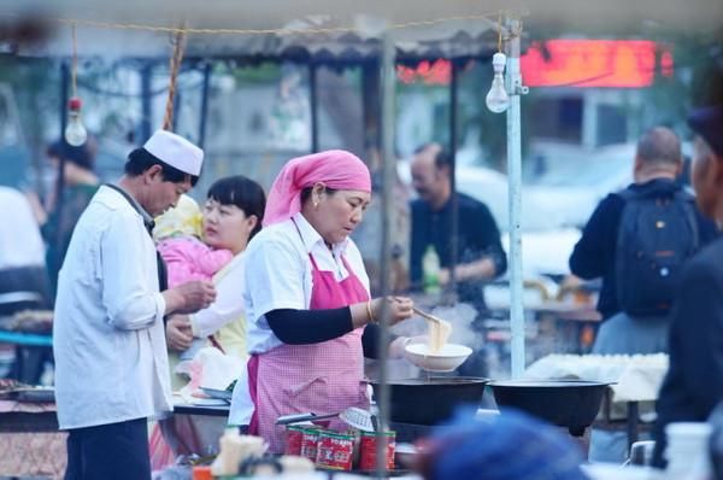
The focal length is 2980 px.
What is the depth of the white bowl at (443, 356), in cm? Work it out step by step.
Endpoints: (405, 353), (472, 353)
Physical span ≈ 24.5 cm
Apparent span = 472 - 405 = 67 px
Distance = focal length × physical span / apparent span = 2980 × 24.5 / 67 = 1089.7 cm
